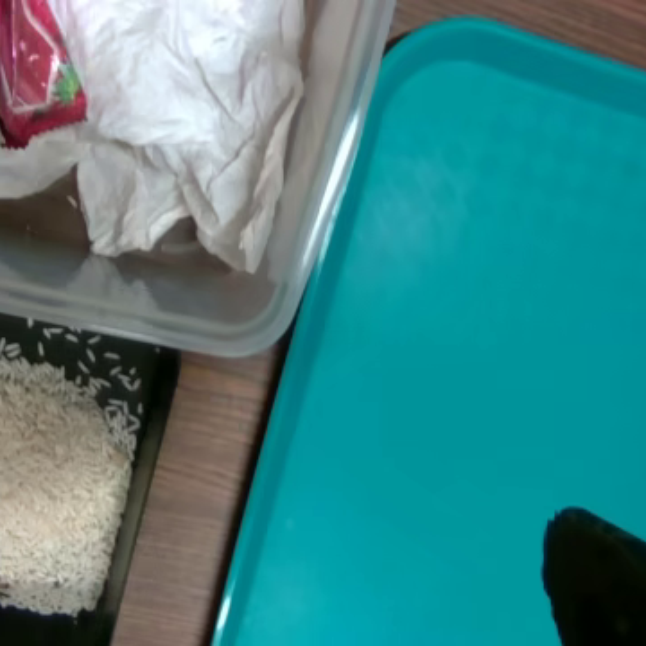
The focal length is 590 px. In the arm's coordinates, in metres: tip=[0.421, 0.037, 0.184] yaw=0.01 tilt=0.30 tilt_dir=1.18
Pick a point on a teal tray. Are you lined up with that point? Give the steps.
Teal tray: at (567, 341)
Spot straight below the gripper: (219, 325)
Gap right in the picture ~ 0.178 m
Gap up in the picture ~ -0.010 m
Picture right, in the arm's axes = (cos(yaw), sin(yaw)) = (cos(0.01), sin(0.01)) = (1.000, 0.010)
Picture up, in the arm's axes = (-sin(yaw), cos(yaw)) = (-0.010, 1.000)
Move = gap right * picture right + gap up * picture up = 0.178 * (1.000, 0.010) + (-0.010) * (-0.010, 1.000) = (0.178, -0.008) m
New position = tip + move = (0.421, 0.037) + (0.178, -0.008) = (0.599, 0.029) m
Distance to move = sqrt(0.178**2 + (-0.008)**2) = 0.178 m
Lined up (within 0.02 m)? 0.178 >= 0.02, so no
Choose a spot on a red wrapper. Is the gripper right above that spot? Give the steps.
Red wrapper: at (34, 90)
Spot straight below the gripper: (219, 325)
Gap right in the picture ~ -0.070 m
Gap up in the picture ~ 0.098 m
Picture right, in the arm's axes = (cos(yaw), sin(yaw)) = (cos(0.01), sin(0.01)) = (1.000, 0.010)
Picture up, in the arm's axes = (-sin(yaw), cos(yaw)) = (-0.010, 1.000)
Move = gap right * picture right + gap up * picture up = -0.070 * (1.000, 0.010) + 0.098 * (-0.010, 1.000) = (-0.071, 0.097) m
New position = tip + move = (0.421, 0.037) + (-0.071, 0.097) = (0.350, 0.134) m
Distance to move = sqrt((-0.071)**2 + 0.097**2) = 0.120 m
Lined up (within 0.02 m)? 0.120 >= 0.02, so no
